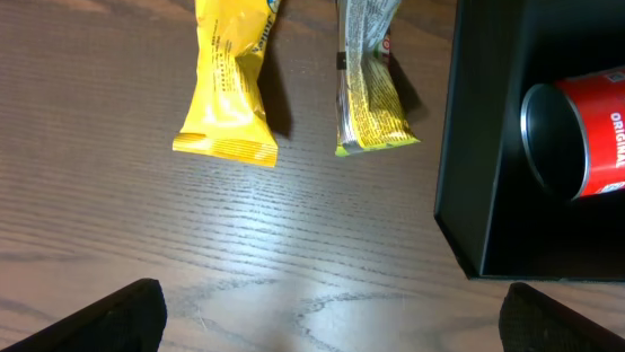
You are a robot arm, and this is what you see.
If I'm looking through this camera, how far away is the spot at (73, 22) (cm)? 24.3
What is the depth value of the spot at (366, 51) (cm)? 20.4
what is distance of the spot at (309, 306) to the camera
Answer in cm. 29.0
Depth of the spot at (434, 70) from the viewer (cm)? 22.9
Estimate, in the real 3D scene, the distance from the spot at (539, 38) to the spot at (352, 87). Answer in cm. 12.3
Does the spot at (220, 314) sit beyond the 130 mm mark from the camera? Yes.
